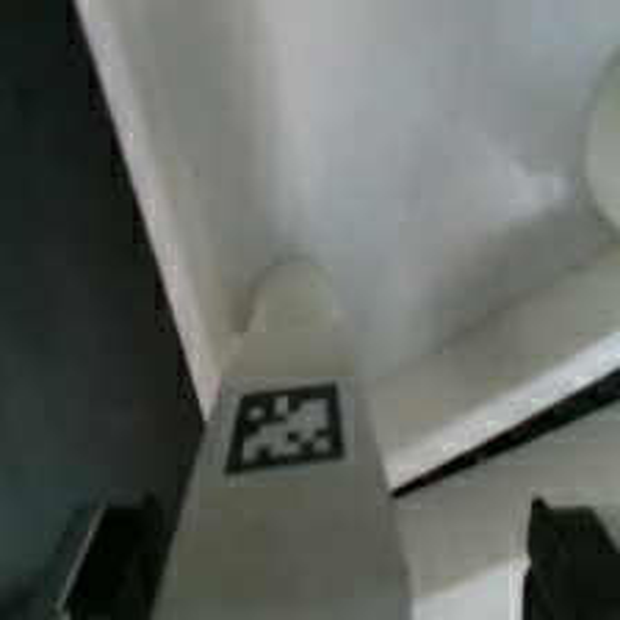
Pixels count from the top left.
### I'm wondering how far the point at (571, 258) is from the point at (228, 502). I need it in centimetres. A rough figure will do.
About 13 centimetres

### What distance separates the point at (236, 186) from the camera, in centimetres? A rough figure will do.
About 14 centimetres

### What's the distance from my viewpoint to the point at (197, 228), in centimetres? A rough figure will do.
About 13 centimetres

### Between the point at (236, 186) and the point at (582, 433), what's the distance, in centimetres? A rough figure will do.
About 13 centimetres

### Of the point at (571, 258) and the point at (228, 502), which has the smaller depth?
The point at (228, 502)

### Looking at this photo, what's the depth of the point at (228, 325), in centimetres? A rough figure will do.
About 14 centimetres

